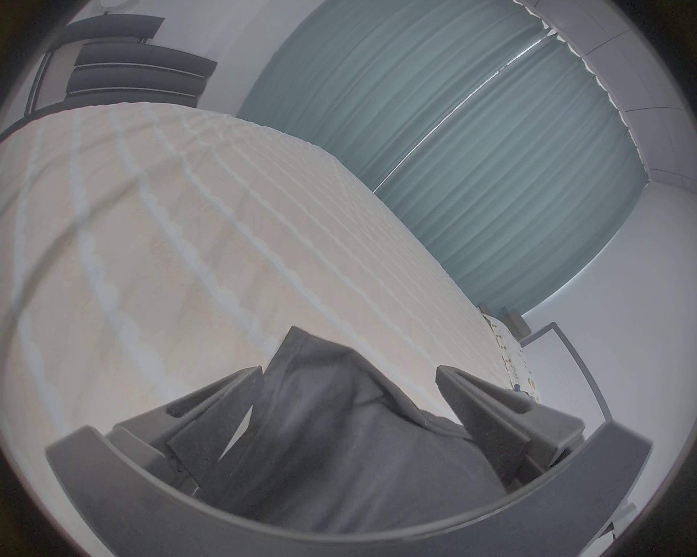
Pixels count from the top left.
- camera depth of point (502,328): 1.020m
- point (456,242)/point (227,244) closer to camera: Point (227,244)
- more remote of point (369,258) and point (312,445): Point (369,258)
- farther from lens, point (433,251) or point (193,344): Point (433,251)
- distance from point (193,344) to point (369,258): 0.331m
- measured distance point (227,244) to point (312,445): 0.194m
